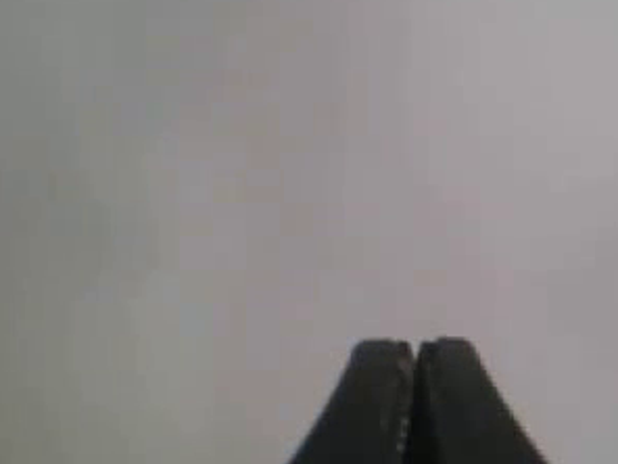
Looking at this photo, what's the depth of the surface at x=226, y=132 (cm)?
Roughly 72.9 centimeters from the viewpoint.
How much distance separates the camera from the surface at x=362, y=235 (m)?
0.694 meters or so.
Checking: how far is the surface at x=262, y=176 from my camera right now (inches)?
It's roughly 28.5 inches from the lens.
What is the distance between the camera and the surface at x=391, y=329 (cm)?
It's about 70.0 centimeters away.
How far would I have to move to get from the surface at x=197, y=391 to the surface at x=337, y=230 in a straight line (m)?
Around 0.184 meters, point to point.
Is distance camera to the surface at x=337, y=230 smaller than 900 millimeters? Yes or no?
Yes.
